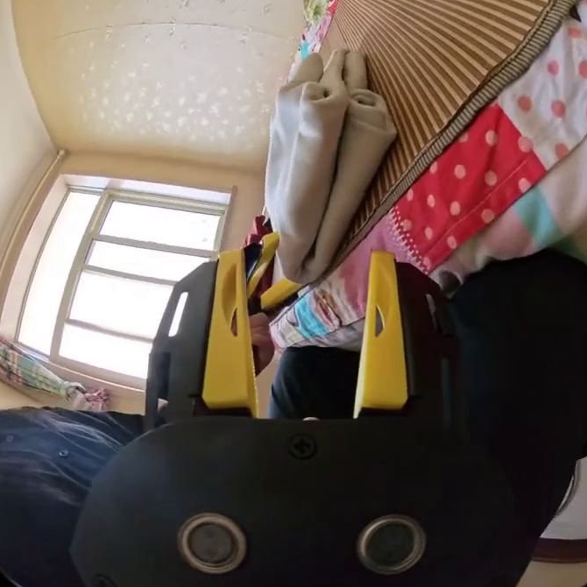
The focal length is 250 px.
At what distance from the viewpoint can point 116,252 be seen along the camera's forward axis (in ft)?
6.981

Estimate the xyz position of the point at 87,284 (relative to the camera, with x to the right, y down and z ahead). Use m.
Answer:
(-2.062, -0.013, 1.962)

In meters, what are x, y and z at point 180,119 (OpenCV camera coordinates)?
(-1.074, -1.558, 1.752)

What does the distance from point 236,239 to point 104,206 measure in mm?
1679

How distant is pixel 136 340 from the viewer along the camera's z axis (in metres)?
1.967

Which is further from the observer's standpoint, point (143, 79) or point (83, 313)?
point (83, 313)

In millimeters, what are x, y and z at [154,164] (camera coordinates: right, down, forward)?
(-1537, -1350, 2180)

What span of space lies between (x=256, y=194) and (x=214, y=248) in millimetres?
688

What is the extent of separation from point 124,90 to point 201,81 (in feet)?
2.510

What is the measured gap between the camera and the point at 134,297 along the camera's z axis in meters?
2.066

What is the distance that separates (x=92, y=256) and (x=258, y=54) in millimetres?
2448

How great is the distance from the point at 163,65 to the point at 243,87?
2.316ft

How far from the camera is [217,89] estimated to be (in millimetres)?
1501

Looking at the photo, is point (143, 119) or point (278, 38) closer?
point (278, 38)

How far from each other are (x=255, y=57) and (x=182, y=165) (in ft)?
4.618

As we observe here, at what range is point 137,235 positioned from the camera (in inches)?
87.72

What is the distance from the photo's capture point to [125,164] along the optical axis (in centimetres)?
209.5

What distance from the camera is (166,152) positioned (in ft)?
6.940

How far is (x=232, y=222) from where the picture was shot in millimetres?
2214

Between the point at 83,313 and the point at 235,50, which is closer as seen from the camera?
the point at 235,50

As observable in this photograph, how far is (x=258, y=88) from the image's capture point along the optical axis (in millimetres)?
1513
